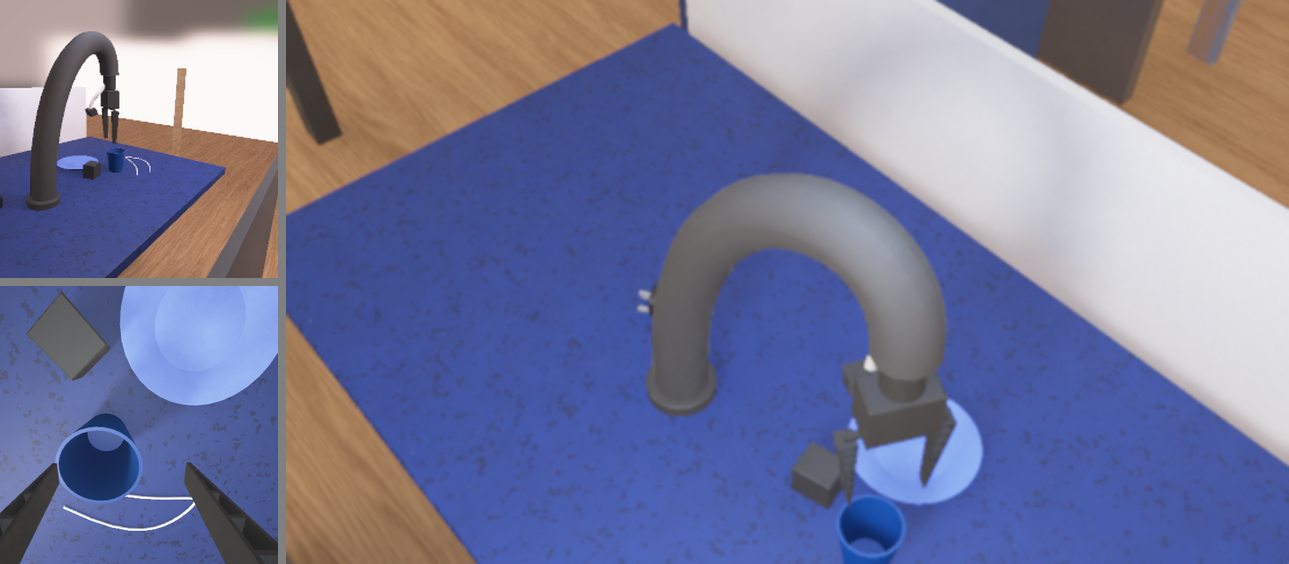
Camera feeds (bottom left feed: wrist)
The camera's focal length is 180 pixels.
Q1. What's the left-right and up-down distance between where the gripper is pointing and the plate? (Unit: cm)
A1. You'd go 8.5 cm to the right and 9.3 cm up.

Q2. Along the gripper's pointing direction, how far is the fingertip plane from the block? (Unit: cm)
A2. 6.2 cm more.

Q3. Is the pointing axis of your fingers within 5 cm of the block? Write 1 for yes and 0 for no.
A3. 0

Q4. would 17 cm of forward travel leave the gripper short of the plate
Write 1 for yes and 0 for no.
A4. 0

